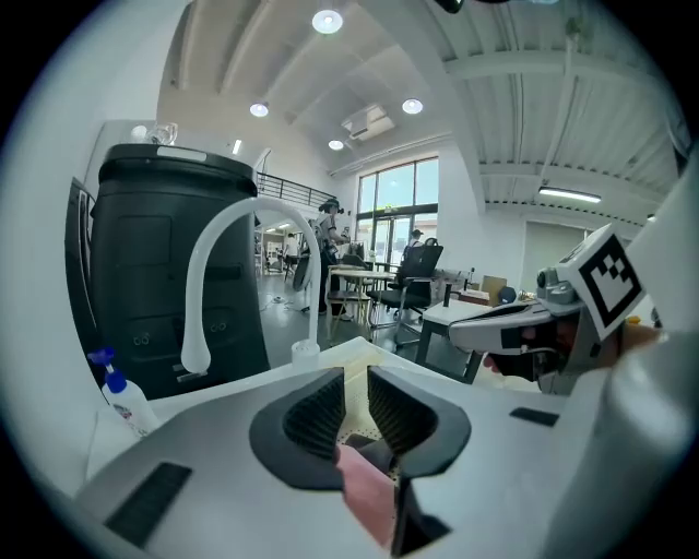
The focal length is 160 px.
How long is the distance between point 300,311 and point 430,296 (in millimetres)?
1701

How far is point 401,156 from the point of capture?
4.32 meters

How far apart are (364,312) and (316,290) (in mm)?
1379

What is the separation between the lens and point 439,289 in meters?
3.75

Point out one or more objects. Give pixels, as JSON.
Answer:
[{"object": "pink towel", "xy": [367, 491]}]

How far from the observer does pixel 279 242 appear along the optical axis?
5.16 m

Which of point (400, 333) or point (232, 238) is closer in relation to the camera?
point (232, 238)

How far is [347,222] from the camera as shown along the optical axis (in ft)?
19.82

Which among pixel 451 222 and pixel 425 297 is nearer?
pixel 425 297

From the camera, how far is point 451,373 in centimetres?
89.2

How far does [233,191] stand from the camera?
1.285 ft

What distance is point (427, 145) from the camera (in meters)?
3.73

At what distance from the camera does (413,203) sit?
4.54 meters

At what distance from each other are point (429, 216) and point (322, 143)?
460.2cm

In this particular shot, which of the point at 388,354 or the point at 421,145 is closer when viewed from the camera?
the point at 388,354

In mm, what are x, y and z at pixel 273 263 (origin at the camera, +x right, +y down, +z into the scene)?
(-2522, -621, 4909)

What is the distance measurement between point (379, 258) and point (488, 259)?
327.4cm

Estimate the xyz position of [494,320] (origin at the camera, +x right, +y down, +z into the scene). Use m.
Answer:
(0.133, 0.035, 0.125)
